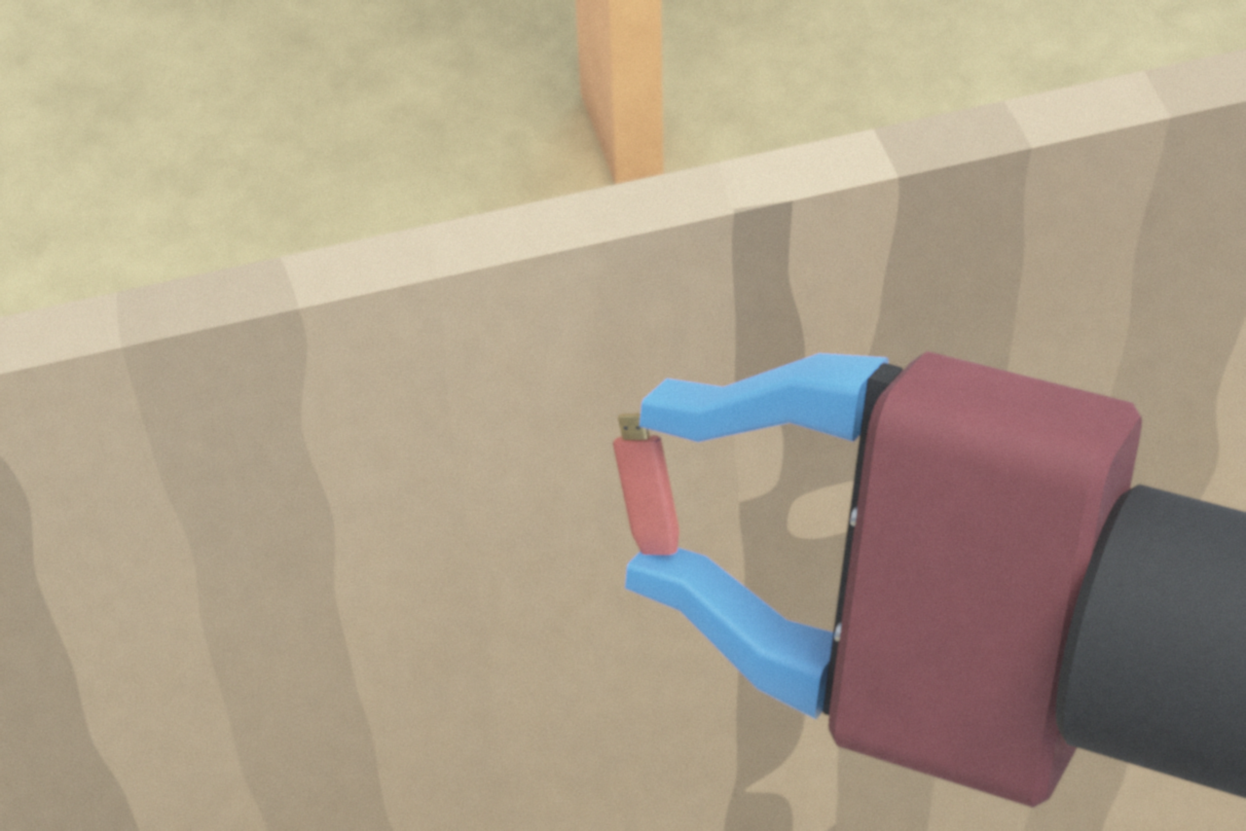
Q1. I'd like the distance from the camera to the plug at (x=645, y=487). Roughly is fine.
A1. 66 centimeters

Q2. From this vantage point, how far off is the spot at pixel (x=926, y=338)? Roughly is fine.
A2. 74 centimeters

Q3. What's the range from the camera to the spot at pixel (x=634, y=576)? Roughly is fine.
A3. 66 centimeters

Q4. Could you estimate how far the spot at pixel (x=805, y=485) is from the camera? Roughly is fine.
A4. 79 centimeters

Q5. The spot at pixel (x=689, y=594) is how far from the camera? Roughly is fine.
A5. 65 centimeters

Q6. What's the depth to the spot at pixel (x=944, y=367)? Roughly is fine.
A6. 61 centimeters

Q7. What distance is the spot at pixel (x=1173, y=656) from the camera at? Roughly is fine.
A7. 57 centimeters

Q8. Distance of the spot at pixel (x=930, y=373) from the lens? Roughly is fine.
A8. 61 centimeters

